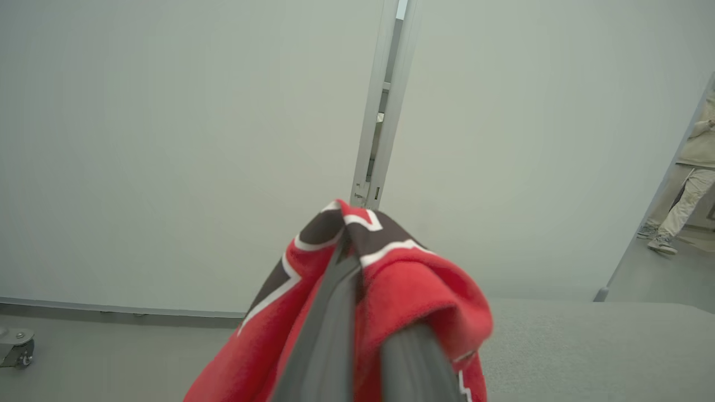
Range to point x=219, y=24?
around 56 cm

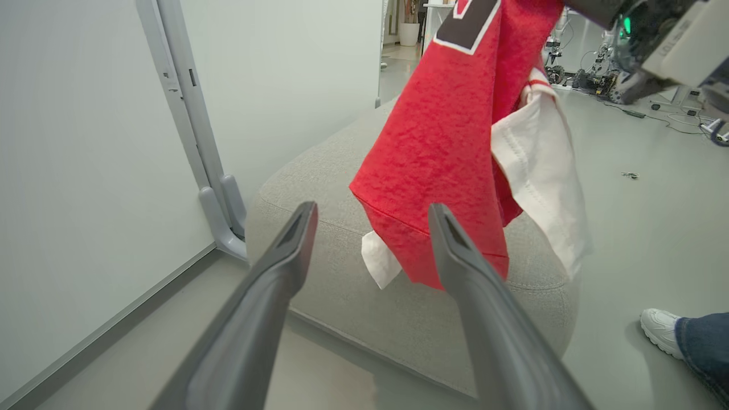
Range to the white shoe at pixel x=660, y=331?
around 58 cm

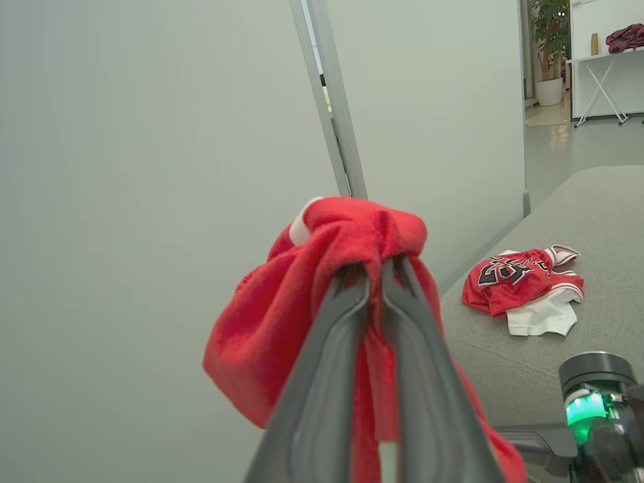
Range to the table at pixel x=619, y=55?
around 282 cm

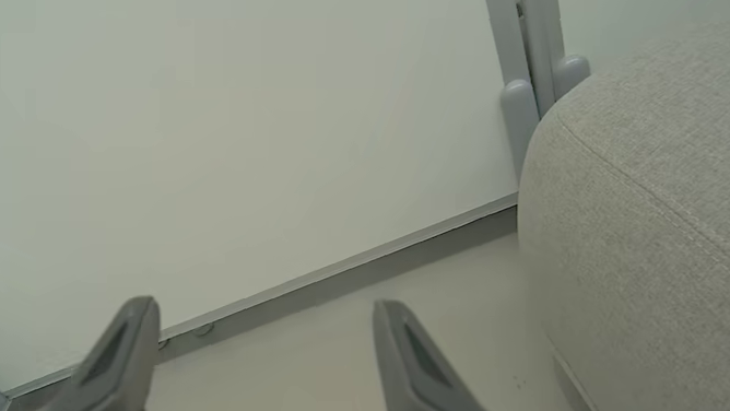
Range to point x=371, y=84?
around 71 cm

